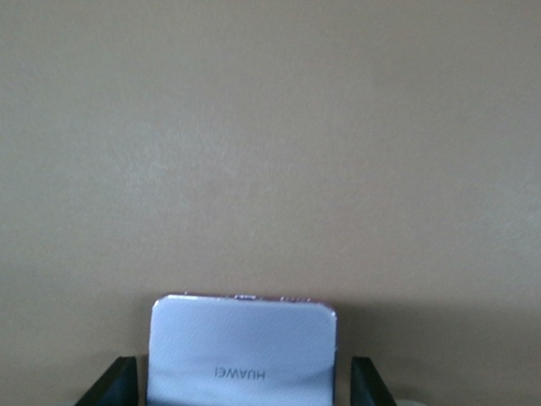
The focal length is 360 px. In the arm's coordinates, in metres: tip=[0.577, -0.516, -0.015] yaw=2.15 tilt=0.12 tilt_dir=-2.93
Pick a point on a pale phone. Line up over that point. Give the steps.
Pale phone: at (238, 379)
Spot straight below the gripper: (244, 365)
Error right in the picture ≈ -0.001 m
Error up in the picture ≈ 0.006 m (measured in the arm's xy plane; from this camera angle, the point appears below the landing spot)
Picture right, in the arm's axes = (cos(yaw), sin(yaw)) = (cos(2.15), sin(2.15)) = (-0.547, 0.837)
Picture up, in the arm's axes = (-sin(yaw), cos(yaw)) = (-0.837, -0.547)
Move = error right × picture right + error up × picture up = -0.001 × (-0.547, 0.837) + 0.006 × (-0.837, -0.547) = (-0.004, -0.004) m
Goal = tip + move = (0.577, -0.516) + (-0.004, -0.004) = (0.573, -0.520) m
Distance to move = √((-0.004)² + (-0.004)²) = 0.006 m
Lined up to begin with (within 0.02 m)? 0.006 < 0.02, so yes
